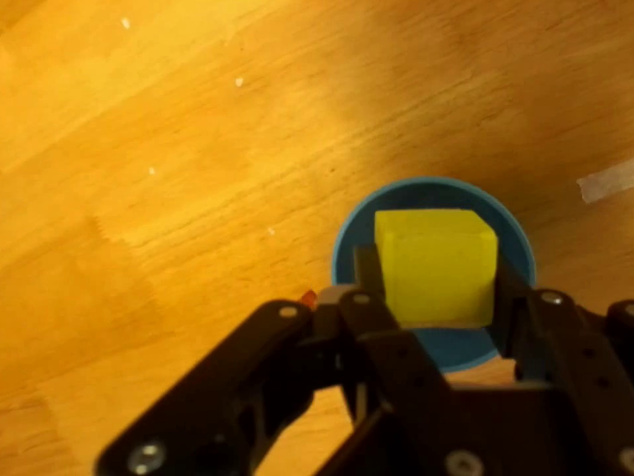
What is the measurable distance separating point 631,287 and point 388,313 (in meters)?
0.174

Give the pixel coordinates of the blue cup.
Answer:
(456, 349)

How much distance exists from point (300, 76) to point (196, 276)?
0.479 ft

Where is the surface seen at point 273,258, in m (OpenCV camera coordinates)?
(-0.027, 0.013, 0.302)

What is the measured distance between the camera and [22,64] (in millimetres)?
343

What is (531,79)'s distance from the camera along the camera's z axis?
22.7 cm

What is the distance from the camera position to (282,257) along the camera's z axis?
0.299m

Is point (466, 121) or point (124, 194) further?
point (124, 194)

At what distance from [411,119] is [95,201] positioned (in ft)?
0.741

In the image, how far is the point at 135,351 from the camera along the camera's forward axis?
36.1 centimetres

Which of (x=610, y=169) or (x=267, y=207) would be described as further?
(x=267, y=207)

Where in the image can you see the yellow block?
[438,264]

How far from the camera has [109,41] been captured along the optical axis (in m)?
0.314

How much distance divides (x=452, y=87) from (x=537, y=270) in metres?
0.103

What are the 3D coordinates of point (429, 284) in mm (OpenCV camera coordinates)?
(34, 14, 144)

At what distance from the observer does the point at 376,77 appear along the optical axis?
0.255 meters

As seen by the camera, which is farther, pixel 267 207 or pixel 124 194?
pixel 124 194

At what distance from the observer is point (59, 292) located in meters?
0.377

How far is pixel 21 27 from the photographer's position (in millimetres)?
337
